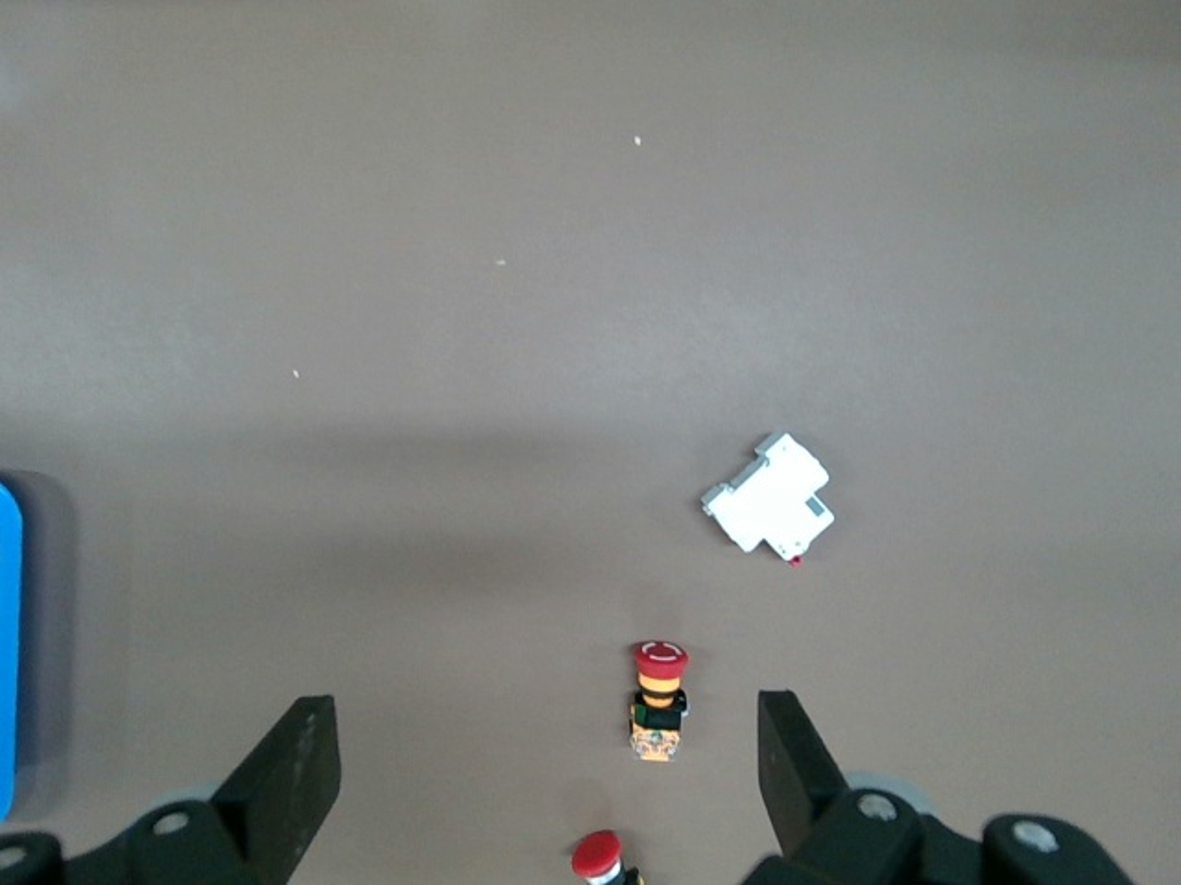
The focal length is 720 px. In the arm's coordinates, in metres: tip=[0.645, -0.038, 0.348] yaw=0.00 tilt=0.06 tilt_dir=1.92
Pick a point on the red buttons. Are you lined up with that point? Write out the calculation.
Red buttons: at (657, 697)
Where the gripper would land: (585, 499)
Error right in the image ≈ 0.049 m
Error up in the image ≈ -0.136 m
Image right, in the arm's axes = (cos(yaw), sin(yaw)) = (cos(0.00), sin(0.00)) = (1.000, 0.000)
Image up, in the arm's axes = (-sin(yaw), cos(yaw)) = (0.000, 1.000)
Move = error right × image right + error up × image up = 0.049 × (1.000, 0.000) + (-0.136) × (0.000, 1.000) = (0.049, -0.136) m
Target = tip + move = (0.645, -0.038) + (0.049, -0.136) = (0.694, -0.174) m
Distance to move = √(0.049² + (-0.136)²) = 0.145 m
Lined up (within 0.02 m)? 0.145 ≥ 0.02, so no
